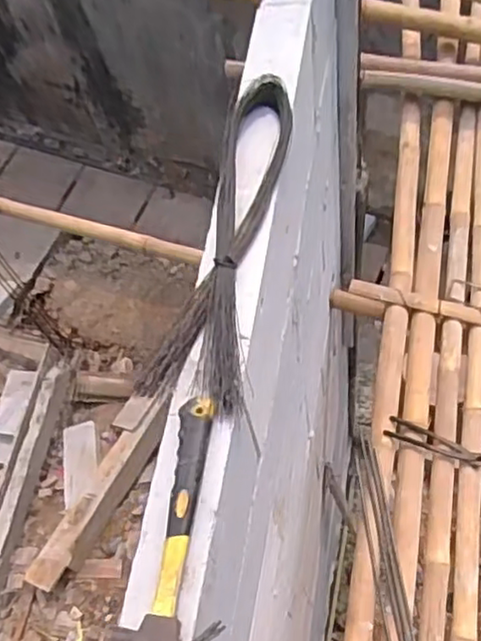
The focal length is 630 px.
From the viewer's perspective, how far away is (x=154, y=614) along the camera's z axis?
1.765 ft

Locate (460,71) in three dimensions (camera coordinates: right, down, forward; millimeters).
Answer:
(661, -716, 2042)

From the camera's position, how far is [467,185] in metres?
1.83

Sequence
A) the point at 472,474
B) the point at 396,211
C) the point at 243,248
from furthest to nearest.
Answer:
the point at 396,211 → the point at 472,474 → the point at 243,248

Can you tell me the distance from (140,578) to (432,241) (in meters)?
1.39

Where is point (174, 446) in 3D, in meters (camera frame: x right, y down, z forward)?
(-0.067, 0.130, 0.634)

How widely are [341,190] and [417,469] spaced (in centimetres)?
75.6

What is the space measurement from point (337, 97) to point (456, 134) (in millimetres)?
622

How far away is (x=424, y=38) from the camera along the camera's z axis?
85.81 inches

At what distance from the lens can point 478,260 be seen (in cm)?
169.6

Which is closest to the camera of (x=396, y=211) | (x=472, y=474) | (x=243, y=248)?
(x=243, y=248)

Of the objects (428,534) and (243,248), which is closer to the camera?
(243,248)

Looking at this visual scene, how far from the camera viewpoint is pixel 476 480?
53.29 inches

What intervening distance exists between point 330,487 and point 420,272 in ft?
2.97

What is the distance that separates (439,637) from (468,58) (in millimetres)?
1790

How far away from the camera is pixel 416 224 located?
1789 millimetres

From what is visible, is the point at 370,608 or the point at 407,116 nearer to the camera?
the point at 370,608

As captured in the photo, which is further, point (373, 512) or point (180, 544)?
point (373, 512)

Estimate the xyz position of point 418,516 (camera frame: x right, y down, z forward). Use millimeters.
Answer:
(401, 439, 1339)

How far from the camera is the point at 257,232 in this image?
0.79m

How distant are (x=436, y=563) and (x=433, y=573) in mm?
24

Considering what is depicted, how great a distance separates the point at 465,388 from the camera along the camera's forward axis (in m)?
1.50

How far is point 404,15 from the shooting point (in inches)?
86.86
